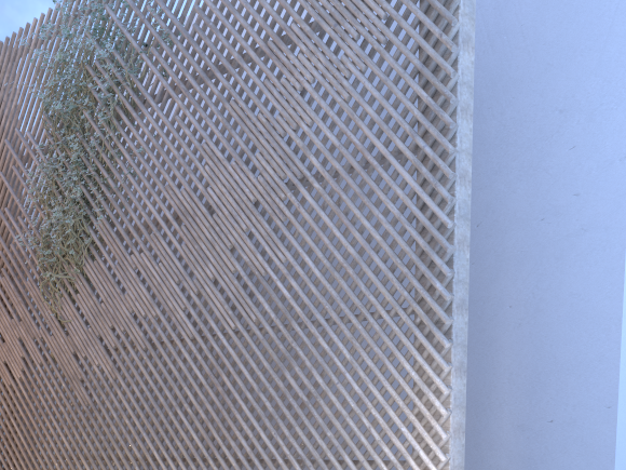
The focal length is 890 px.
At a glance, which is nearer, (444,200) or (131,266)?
(444,200)

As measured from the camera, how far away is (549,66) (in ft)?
18.4

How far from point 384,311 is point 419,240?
39 centimetres

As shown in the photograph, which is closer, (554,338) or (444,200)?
(444,200)

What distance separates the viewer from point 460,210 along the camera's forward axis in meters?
4.72

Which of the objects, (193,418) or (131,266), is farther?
(131,266)

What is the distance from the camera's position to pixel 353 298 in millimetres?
4954

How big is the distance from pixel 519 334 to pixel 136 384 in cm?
270

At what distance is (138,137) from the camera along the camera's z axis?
259 inches

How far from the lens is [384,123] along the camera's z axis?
500cm

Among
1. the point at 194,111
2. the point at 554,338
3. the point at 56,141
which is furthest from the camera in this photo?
the point at 56,141

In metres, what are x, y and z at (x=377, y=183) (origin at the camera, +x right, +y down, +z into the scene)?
(0.33, -0.24, 5.06)

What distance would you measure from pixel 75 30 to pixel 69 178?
3.26 ft

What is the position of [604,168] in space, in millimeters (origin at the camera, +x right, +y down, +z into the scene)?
(1551, -328, 5164)

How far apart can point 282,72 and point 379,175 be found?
1017 mm

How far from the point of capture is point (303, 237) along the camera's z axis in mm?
5301

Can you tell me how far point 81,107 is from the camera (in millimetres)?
7116

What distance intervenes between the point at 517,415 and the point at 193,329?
6.97ft

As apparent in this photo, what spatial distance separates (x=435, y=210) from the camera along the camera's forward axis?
15.3 feet

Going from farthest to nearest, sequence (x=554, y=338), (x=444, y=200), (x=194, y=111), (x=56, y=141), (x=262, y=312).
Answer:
1. (x=56, y=141)
2. (x=194, y=111)
3. (x=262, y=312)
4. (x=554, y=338)
5. (x=444, y=200)

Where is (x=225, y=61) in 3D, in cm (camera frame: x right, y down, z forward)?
(-51, -93, 600)

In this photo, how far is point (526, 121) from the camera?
566 centimetres

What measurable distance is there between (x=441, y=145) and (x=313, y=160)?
87 centimetres
